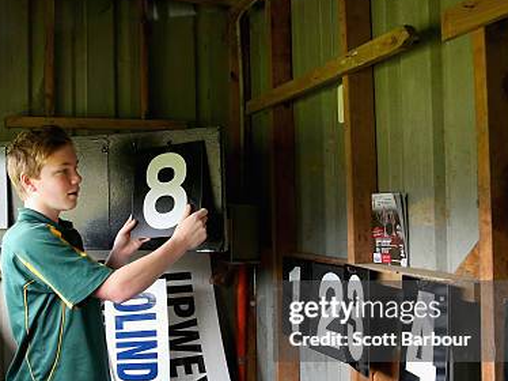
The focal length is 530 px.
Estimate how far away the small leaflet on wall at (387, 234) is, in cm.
206.2
